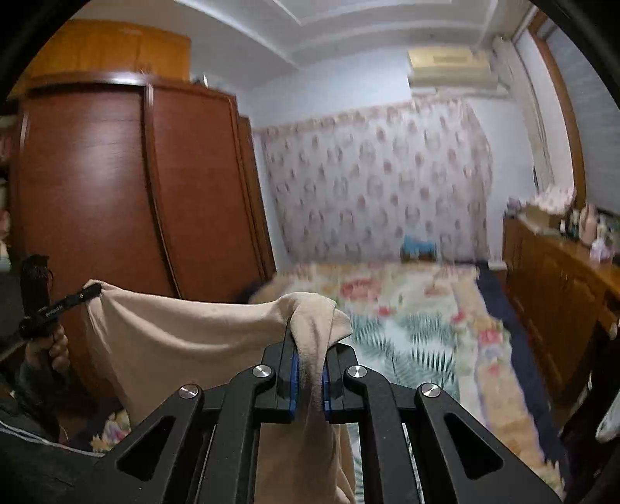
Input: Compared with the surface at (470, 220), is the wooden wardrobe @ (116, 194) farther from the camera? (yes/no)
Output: No
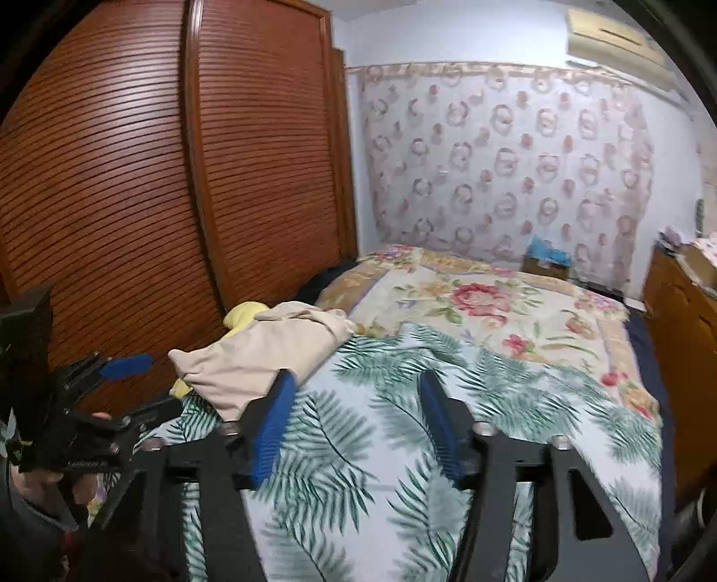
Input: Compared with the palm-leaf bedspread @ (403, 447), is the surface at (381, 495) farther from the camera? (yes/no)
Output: No
